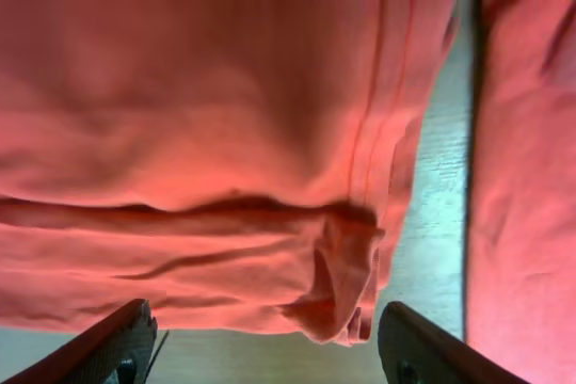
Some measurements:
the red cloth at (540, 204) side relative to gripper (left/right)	Right.
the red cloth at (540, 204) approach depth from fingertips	45 mm.
